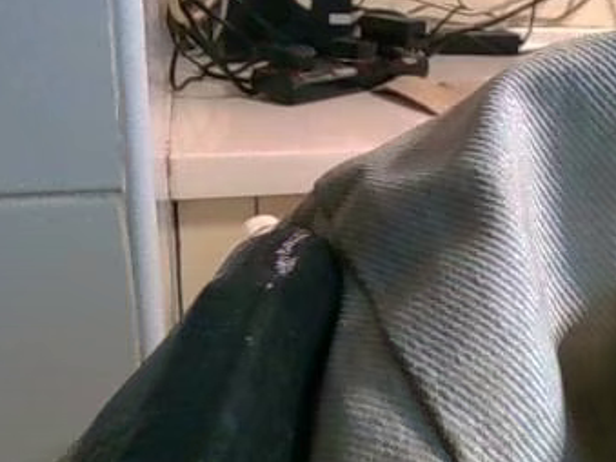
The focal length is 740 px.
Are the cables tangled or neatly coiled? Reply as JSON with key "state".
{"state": "tangled"}

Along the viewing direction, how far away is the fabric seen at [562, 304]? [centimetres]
8.5 centimeters

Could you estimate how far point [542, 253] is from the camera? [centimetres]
8.4 centimeters

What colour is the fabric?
The fabric is grey.

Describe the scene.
A dark, smooth gripper finger reaches up from the bottom and presses against a piece of ribbed cloth that fills the right side. Behind them is a pale ledge with a jumble of black cables and dark electronic-looking items on it. On the left are bluish-grey panels and a pale vertical post.

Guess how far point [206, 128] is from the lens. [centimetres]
57.6 centimeters

